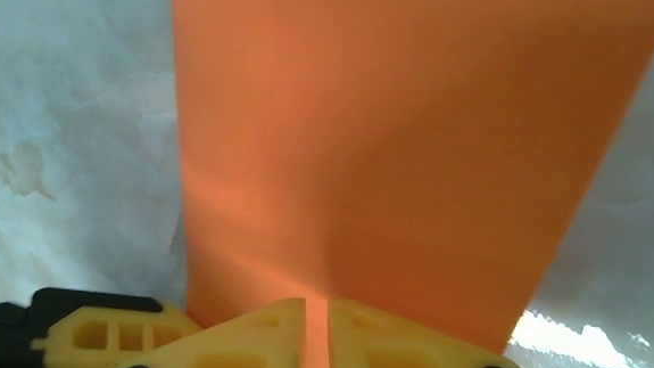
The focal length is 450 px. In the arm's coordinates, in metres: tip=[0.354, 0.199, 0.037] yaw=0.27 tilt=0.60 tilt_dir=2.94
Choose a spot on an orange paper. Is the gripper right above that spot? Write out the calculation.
Orange paper: pixel (406, 122)
Spot straight below the gripper: (370, 269)
Gap right in the image ≈ 0.009 m
Gap up in the image ≈ 0.039 m
Image right, in the arm's axes = (cos(yaw), sin(yaw)) = (cos(0.27), sin(0.27)) = (0.964, 0.267)
Image up, in the arm's axes = (-sin(yaw), cos(yaw)) = (-0.267, 0.964)
Move = gap right × image right + gap up × image up = 0.009 × (0.964, 0.267) + 0.039 × (-0.267, 0.964) = (-0.002, 0.040) m
Goal = tip + move = (0.354, 0.199) + (-0.002, 0.040) = (0.352, 0.239) m
Distance to move = √((-0.002)² + 0.040²) = 0.040 m
Lined up (within 0.02 m)? 0.040 ≥ 0.02, so no
